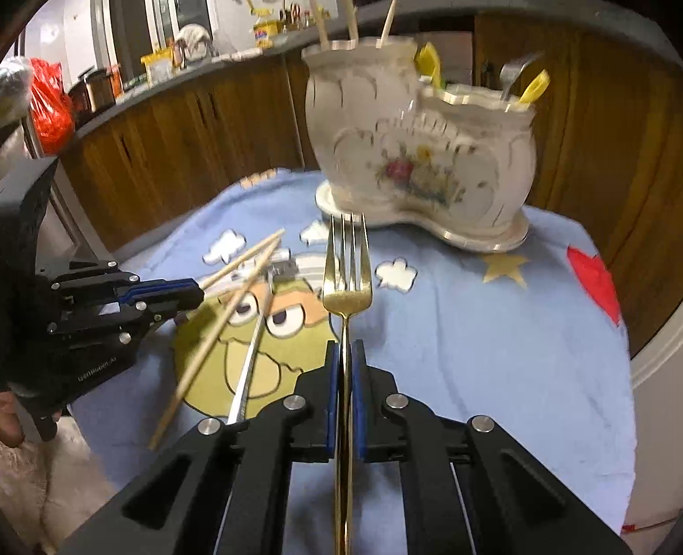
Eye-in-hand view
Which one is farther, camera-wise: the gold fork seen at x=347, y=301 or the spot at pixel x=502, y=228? the spot at pixel x=502, y=228
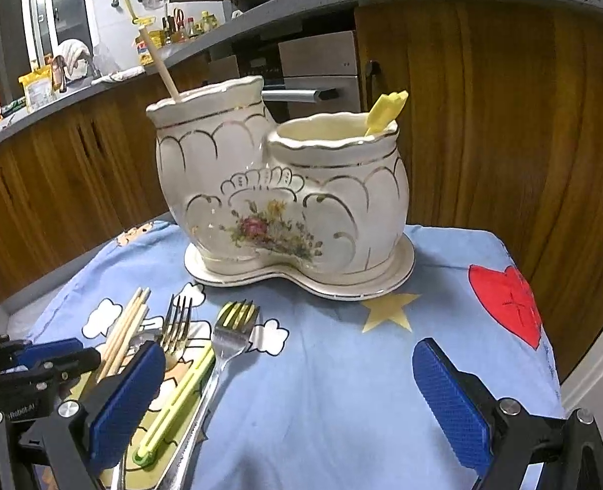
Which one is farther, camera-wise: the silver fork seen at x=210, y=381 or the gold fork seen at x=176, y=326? the gold fork
